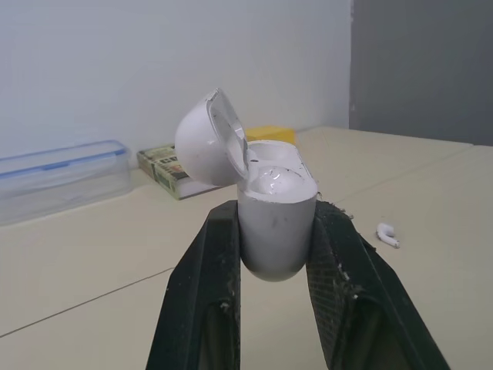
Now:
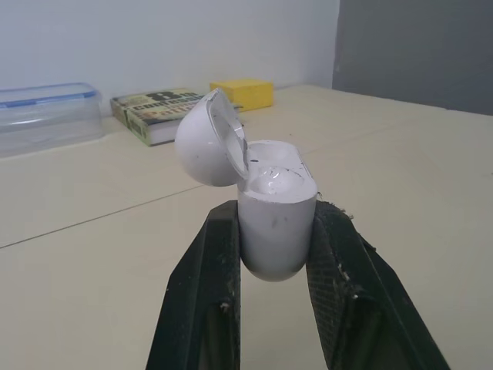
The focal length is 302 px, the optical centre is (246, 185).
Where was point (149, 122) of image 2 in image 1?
[177, 176]
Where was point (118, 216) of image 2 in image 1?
[153, 276]
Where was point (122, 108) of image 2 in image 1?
[149, 161]
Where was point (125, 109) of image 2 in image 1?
[152, 163]
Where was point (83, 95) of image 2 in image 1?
[114, 153]
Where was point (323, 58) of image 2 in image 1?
[338, 100]
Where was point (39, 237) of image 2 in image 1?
[76, 302]
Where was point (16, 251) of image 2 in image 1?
[54, 320]
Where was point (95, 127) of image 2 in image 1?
[125, 183]
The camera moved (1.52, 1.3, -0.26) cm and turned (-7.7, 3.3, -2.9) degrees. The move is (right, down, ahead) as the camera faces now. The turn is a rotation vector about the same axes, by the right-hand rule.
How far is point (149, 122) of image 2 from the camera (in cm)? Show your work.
Same point in image 1: (177, 176)
Lens distortion: small
Corrected for the turn = (177, 176) rotated by (7.7, -3.3, 2.9) degrees = (159, 130)
Disparity in x = 159 - 149 = 10 px
Pixels from centre = 159 - 246 = -87 px
Depth = (focal length * move right - pixels from centre * move ahead) / disparity = (302 * 1.52 - (-87) * (-0.26)) / 10 = (459.04 - 22.62) / 10 = 436.42 / 10 = 43.6 cm
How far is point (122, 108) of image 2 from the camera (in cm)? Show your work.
Same point in image 1: (149, 161)
Lens distortion: small
Corrected for the turn = (149, 161) rotated by (7.7, -3.3, 2.9) degrees = (130, 113)
Disparity in x = 130 - 122 = 8 px, too small to triangulate
Depth: about 52.0 cm
